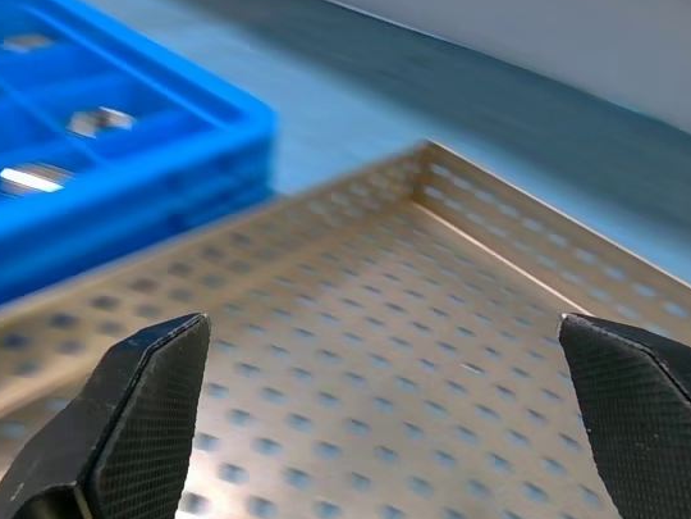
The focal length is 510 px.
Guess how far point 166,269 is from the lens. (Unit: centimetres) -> 18.7 centimetres
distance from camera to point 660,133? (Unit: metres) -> 0.454 metres
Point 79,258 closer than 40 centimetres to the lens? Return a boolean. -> true
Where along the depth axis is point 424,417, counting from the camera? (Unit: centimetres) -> 19.6 centimetres
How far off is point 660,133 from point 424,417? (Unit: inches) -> 15.6 inches
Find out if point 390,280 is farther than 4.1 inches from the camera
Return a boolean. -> true
